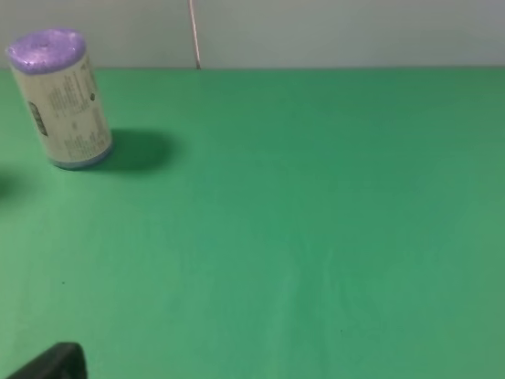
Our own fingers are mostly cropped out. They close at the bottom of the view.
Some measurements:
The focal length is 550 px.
> how much sideways and how much vertical for the gripper to target the purple-lidded beige can
[a] right 0.182m, then down 0.026m
[b] left 0.182m, then down 0.026m
[c] right 0.182m, then up 0.026m
[d] left 0.182m, then up 0.026m
[d]
> In the direction the gripper is pointing, how far off is the purple-lidded beige can?
[a] 0.352m
[b] 0.616m
[c] 0.202m
[a]
